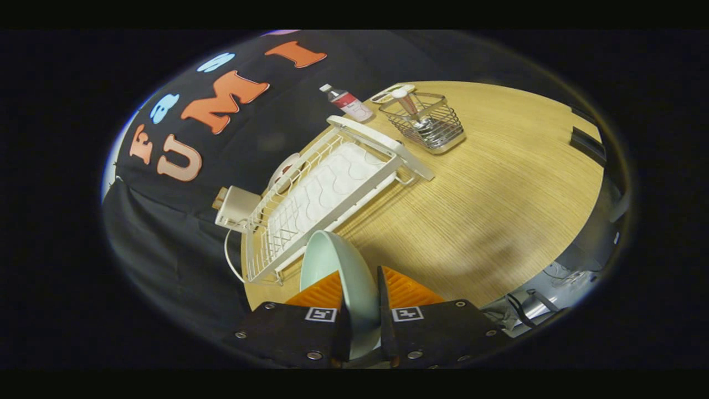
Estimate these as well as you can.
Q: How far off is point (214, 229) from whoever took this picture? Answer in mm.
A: 767 millimetres
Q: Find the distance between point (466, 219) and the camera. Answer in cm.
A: 17.7 centimetres
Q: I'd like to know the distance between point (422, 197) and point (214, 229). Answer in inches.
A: 42.8 inches
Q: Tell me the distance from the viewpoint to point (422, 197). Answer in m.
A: 0.228 metres
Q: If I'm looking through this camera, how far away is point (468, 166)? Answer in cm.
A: 20.1 centimetres
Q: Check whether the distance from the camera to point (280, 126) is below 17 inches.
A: No
